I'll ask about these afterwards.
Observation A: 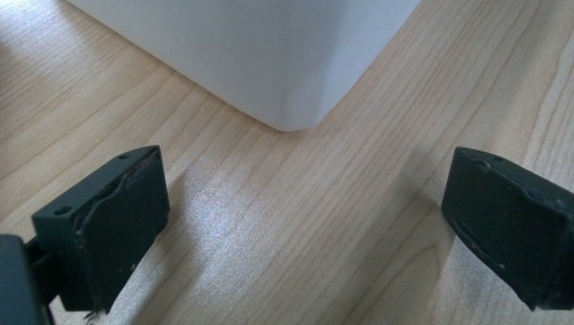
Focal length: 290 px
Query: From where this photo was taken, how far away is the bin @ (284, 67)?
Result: The bin @ (284, 67) sits about 7 cm away.
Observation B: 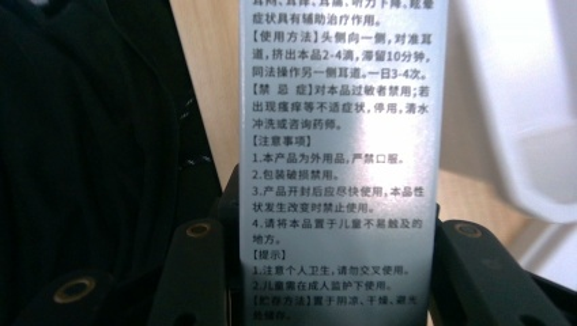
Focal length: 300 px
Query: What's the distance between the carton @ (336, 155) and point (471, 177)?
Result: About 22 cm apart.
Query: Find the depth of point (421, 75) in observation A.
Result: Estimated at 12 cm.
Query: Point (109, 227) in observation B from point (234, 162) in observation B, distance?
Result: Roughly 13 cm in a straight line.
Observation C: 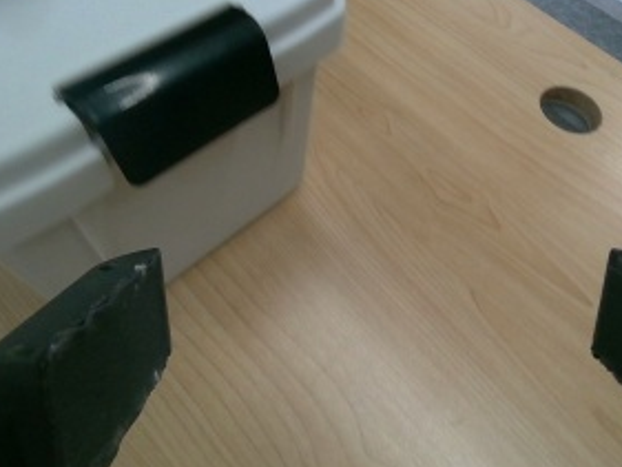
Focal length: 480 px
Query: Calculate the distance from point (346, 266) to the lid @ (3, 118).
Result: It's about 19 cm.
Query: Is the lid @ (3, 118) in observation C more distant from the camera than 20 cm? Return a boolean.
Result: False
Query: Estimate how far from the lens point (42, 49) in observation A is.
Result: I'd say 12 cm.
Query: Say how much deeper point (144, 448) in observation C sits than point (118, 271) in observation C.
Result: Estimated 15 cm.
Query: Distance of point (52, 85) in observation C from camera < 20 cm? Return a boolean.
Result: True
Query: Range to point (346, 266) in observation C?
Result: 29 cm from the camera.
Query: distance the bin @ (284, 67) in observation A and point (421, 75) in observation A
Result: About 8 cm apart.
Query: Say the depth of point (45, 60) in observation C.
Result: It's about 16 cm away.
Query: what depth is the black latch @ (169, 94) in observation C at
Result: I'd say 16 cm.
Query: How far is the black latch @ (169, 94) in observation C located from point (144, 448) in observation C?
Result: Roughly 17 cm in a straight line.
